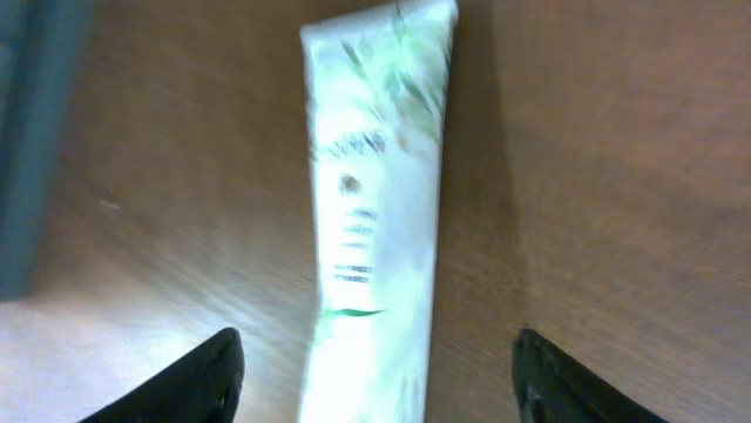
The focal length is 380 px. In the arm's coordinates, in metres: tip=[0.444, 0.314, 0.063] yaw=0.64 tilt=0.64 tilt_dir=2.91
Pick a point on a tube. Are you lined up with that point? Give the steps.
Tube: pixel (379, 48)
Going straight down, the gripper lands at: (449, 299)
Error right in the image: about -0.021 m
Error up in the image: about 0.101 m
Image right, in the arm's axes = (cos(yaw), sin(yaw)) = (cos(0.64), sin(0.64)) = (0.802, 0.597)
Image up, in the arm's axes = (-sin(yaw), cos(yaw)) = (-0.597, 0.802)
Move = error right * image right + error up * image up = -0.021 * (0.802, 0.597) + 0.101 * (-0.597, 0.802) = (-0.077, 0.068) m
Target = tip + move = (0.444, 0.314) + (-0.077, 0.068) = (0.367, 0.382) m
Length of the move = sqrt((-0.077)^2 + 0.068^2) = 0.103 m
Lined up (within 0.02 m)? 0.103 >= 0.02, so no
